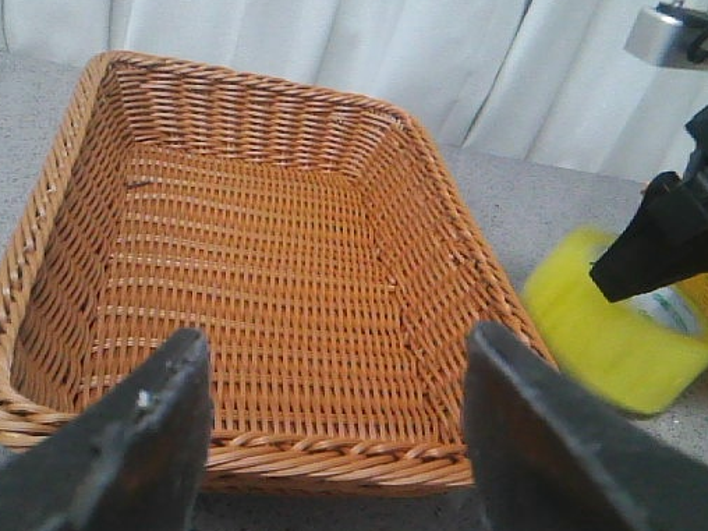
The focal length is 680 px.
In the actual world, the spot at x=223, y=508 is how far from the spot at x=372, y=106?
1: 0.170 m
2: 0.315 m
-> 2
Tell me the distance between the spot at x=310, y=367 and the spot at x=227, y=63.
1: 0.155 m
2: 0.073 m
3: 0.328 m
4: 0.035 m
-> 3
From where the camera is, is the spot at x=204, y=365 the more distant one compared to the spot at x=372, y=106?
1: No
2: Yes
-> 1
Give me the depth of the spot at x=689, y=208.
1: 0.311 m
2: 0.478 m
-> 1
camera to the spot at x=310, y=367 distance pls
1: 0.175 m
2: 0.352 m
3: 0.087 m
-> 2
Which one's nearer, the spot at x=227, y=63 or the spot at x=64, y=462?
1: the spot at x=227, y=63
2: the spot at x=64, y=462
-> 2
